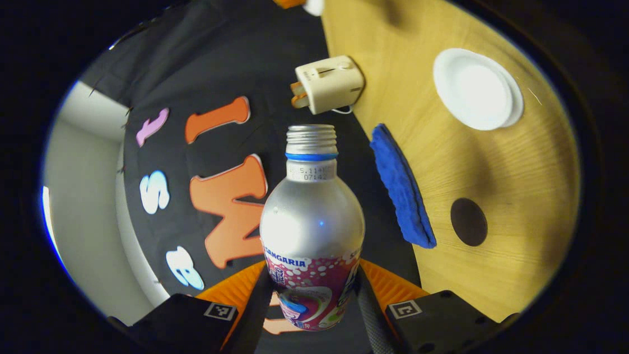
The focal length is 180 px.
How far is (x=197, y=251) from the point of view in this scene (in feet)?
1.963

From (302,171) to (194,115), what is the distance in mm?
759

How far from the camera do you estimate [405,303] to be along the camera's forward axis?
0.197ft

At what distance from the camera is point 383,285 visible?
3.49 inches

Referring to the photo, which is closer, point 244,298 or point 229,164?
point 244,298

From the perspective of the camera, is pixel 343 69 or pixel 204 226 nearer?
pixel 343 69

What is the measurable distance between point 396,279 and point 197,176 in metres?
0.787

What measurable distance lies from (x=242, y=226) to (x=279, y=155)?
324mm

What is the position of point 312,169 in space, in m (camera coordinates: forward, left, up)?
(0.091, 0.001, 0.004)

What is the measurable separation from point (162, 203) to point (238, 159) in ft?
1.653

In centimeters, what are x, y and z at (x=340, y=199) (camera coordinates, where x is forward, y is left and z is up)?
(9.3, -1.4, -1.3)

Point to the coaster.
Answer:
(469, 222)

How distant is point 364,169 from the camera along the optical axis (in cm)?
62.1

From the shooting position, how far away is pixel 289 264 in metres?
0.086

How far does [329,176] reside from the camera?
95mm

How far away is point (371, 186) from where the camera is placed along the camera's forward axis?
1.991ft

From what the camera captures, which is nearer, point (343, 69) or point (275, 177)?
point (343, 69)

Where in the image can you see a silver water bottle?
(312, 223)

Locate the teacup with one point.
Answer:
[474, 88]

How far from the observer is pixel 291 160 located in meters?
0.094
